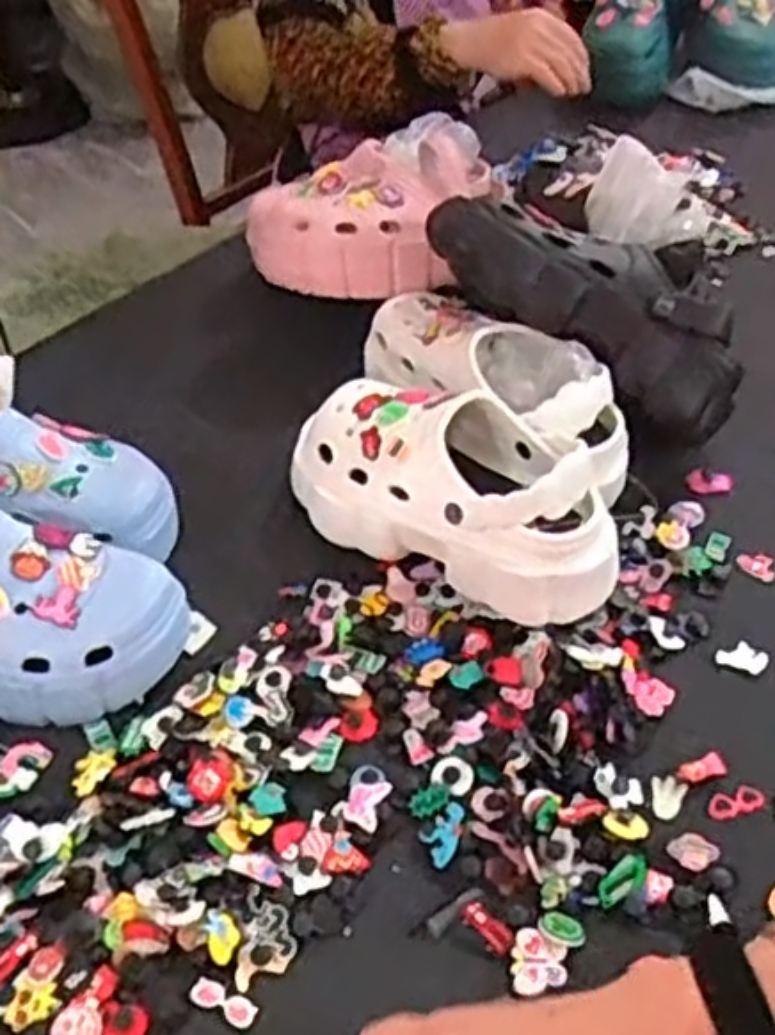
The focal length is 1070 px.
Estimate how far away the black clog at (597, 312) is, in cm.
86.7
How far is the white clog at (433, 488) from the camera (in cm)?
78.2
